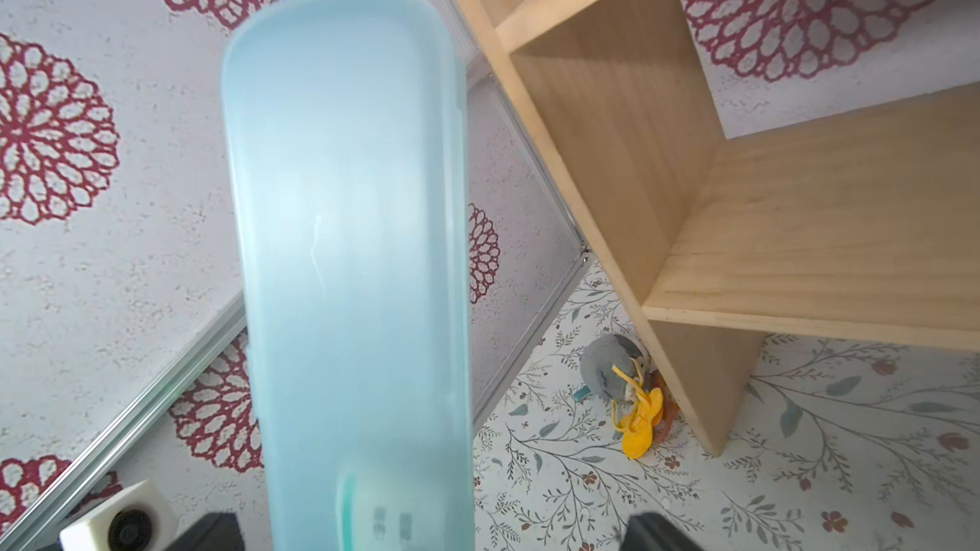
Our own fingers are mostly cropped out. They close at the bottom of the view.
[request] Where do I need to move, side to side and up and down, to be pointing at the teal pencil case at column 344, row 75?
[reply] 28 millimeters left, 89 millimeters up
[request] Would moving the gripper 100 millimeters in its pointing direction leave it still before the teal pencil case?
[reply] no
